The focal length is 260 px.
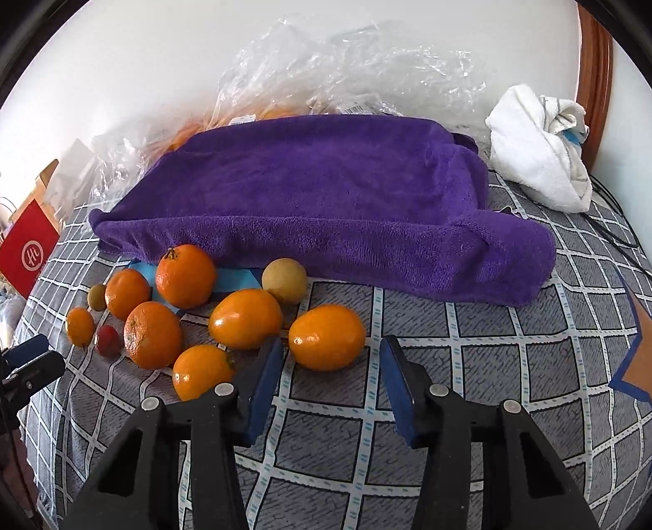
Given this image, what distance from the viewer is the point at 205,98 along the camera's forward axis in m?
0.38

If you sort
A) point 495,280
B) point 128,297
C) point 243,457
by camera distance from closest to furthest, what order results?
point 243,457 < point 495,280 < point 128,297

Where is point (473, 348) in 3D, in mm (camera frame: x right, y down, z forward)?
(77, 43, 113)

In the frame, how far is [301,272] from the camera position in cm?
14.0

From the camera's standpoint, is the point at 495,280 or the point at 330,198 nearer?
the point at 495,280

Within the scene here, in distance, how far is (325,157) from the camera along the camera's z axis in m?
0.26

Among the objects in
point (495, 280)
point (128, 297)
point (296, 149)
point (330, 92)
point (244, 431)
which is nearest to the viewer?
point (244, 431)

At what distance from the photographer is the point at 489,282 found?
0.12 meters

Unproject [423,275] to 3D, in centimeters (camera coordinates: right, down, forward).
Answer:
(5.4, 0.5, 13.5)

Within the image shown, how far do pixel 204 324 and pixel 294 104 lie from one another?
345mm

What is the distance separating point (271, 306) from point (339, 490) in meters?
0.10

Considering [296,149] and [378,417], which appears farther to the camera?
[296,149]

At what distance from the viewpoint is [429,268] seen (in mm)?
131

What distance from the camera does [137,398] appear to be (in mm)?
110

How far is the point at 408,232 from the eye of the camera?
12.6 cm

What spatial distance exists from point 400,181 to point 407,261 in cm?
11.2

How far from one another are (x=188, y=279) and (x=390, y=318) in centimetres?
12.0

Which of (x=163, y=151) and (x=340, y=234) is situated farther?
(x=163, y=151)

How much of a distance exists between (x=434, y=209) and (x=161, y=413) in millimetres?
207

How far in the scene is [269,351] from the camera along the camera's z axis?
0.10m

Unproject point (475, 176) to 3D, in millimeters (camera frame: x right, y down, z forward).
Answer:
(114, -70, 165)

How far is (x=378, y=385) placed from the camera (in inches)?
4.35

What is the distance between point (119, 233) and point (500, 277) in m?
0.29
